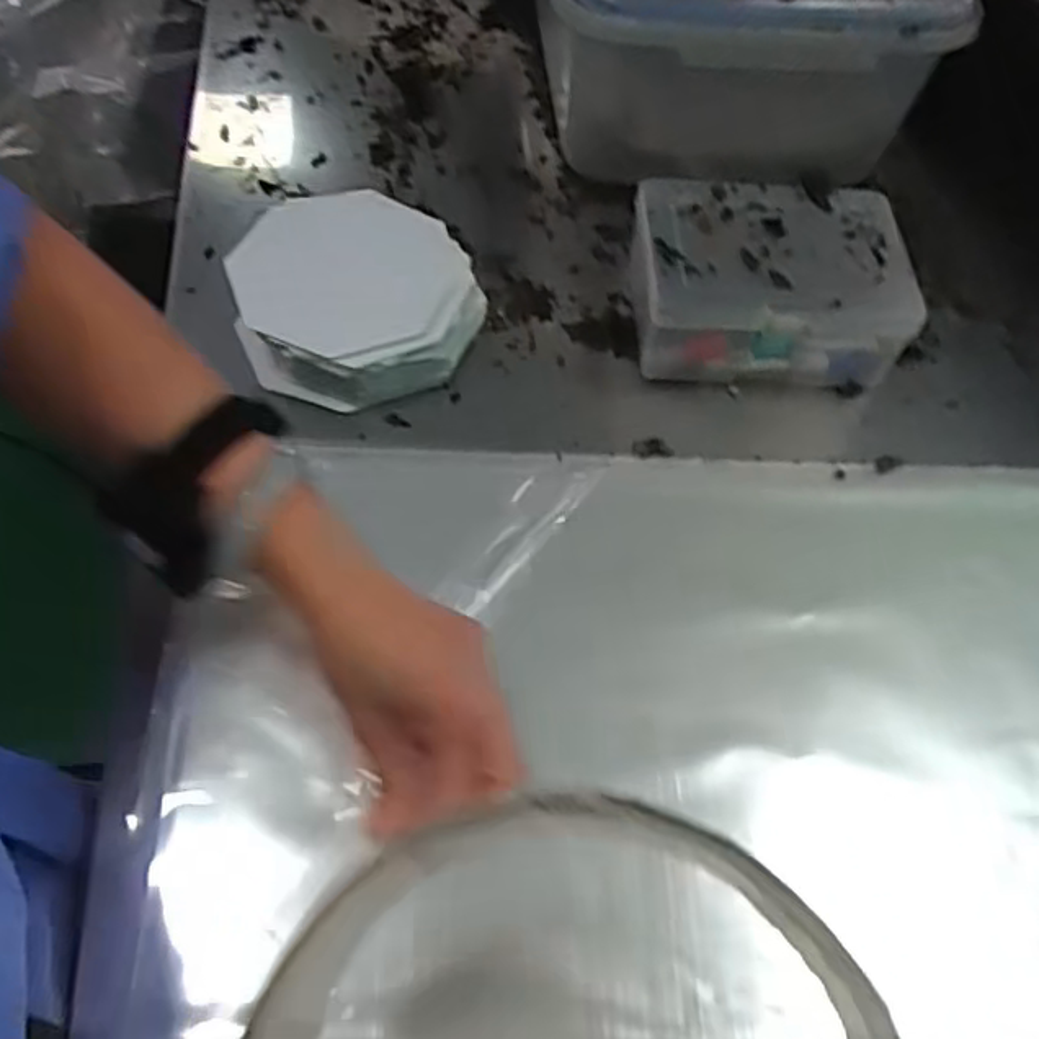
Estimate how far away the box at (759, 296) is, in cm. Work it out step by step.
Edge pixels: (629, 282), (919, 284)
Physical size ≈ 20.1 cm
Size in pixels = √((919 − 629)² + (284 − 282)²) = 290 px
Focal length ≈ 950 px
Distance from the camera = focal length × physical size / size in pixels = 950 × 20.1 / 290 = 65.8 cm
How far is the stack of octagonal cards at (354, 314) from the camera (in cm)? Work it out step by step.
Edge pixels: (232, 297), (486, 297)
Physical size ≈ 17.3 cm
Size in pixels = 486 − 232 = 254 px
Distance from the camera = focal length × physical size / size in pixels = 950 × 17.3 / 254 = 64.7 cm
